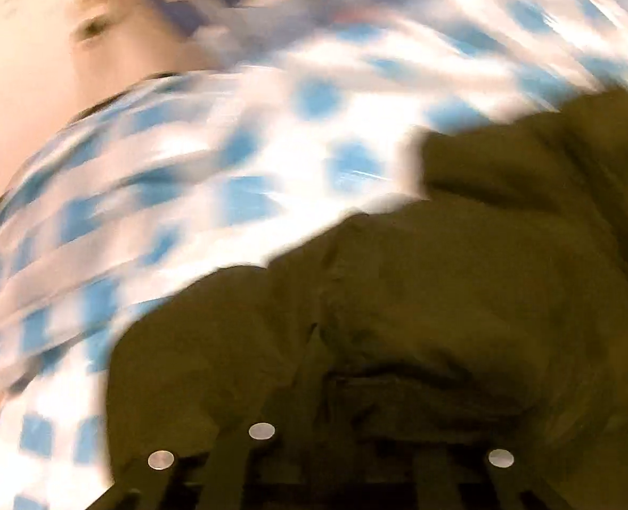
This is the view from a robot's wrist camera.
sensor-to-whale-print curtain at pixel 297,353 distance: No whale-print curtain in view.
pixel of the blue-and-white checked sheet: 200,161
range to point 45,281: 310 mm.
